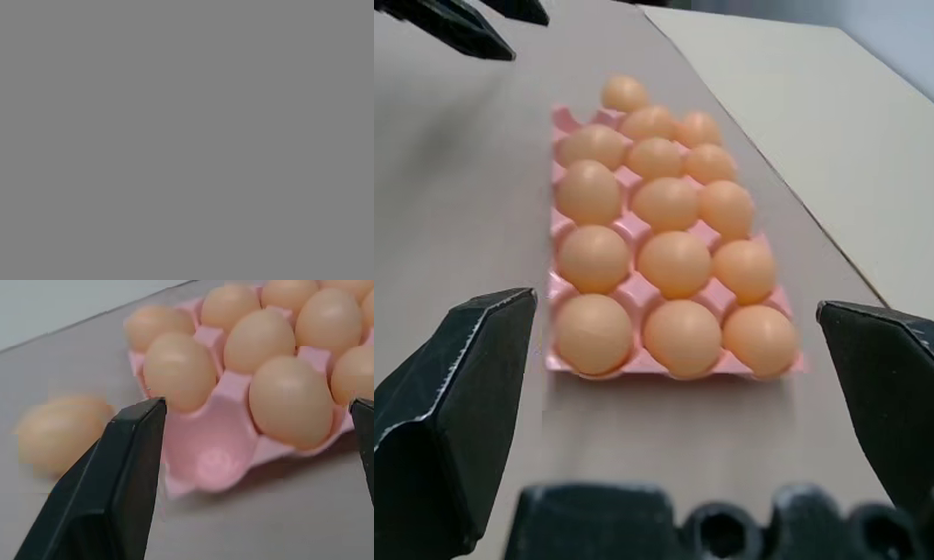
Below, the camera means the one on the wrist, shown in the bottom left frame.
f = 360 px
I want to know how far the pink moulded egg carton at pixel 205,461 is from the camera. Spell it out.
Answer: One hundred seventy-seven millimetres
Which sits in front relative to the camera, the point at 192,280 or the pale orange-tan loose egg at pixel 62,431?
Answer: The pale orange-tan loose egg at pixel 62,431
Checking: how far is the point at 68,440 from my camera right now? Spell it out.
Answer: One hundred seventy-six millimetres
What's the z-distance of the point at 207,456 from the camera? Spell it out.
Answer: One hundred seventy-eight millimetres
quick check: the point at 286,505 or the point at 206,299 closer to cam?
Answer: The point at 286,505
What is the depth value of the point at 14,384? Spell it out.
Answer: Two hundred thirty-eight millimetres
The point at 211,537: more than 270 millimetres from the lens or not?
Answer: No
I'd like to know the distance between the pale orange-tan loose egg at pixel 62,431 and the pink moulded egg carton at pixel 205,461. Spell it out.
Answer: Sixty-eight millimetres
